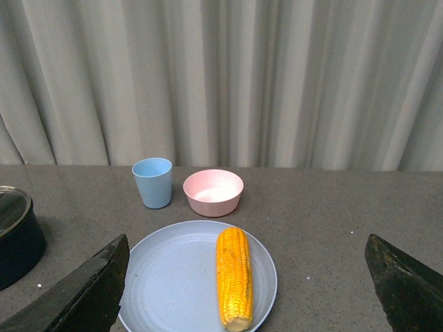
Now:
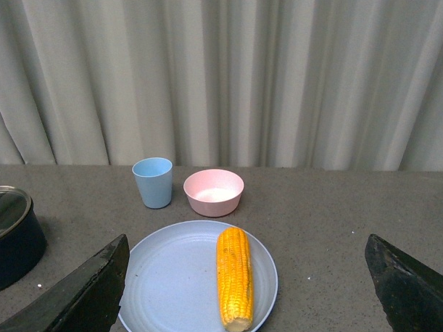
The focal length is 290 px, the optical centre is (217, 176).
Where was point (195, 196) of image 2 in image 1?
[194, 196]
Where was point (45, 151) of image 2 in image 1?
[45, 151]
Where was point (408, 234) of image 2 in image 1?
[407, 234]
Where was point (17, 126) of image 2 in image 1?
[16, 126]
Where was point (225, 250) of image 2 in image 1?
[225, 250]
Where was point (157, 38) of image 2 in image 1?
[157, 39]
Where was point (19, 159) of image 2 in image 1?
[19, 159]
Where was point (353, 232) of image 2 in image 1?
[352, 232]
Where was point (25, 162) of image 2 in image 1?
[25, 162]
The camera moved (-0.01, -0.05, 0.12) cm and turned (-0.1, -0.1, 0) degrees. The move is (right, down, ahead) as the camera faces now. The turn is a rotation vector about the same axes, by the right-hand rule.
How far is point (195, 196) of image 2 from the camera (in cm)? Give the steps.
Same point in image 1: (194, 196)
Lens distortion: small
Corrected for the turn = (194, 196) rotated by (0.1, 0.1, 0) degrees = (195, 195)
Shift in y = 195 - 196 = -1 px, too small to triangulate
Depth ≈ 60.2 cm
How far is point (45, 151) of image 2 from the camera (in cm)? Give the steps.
Same point in image 1: (45, 151)
Lens distortion: small
Corrected for the turn = (45, 151) rotated by (0.1, 0.1, 0) degrees = (46, 151)
Shift in x = 46 - 45 = 1 px, too small to triangulate
Depth ≈ 74.6 cm
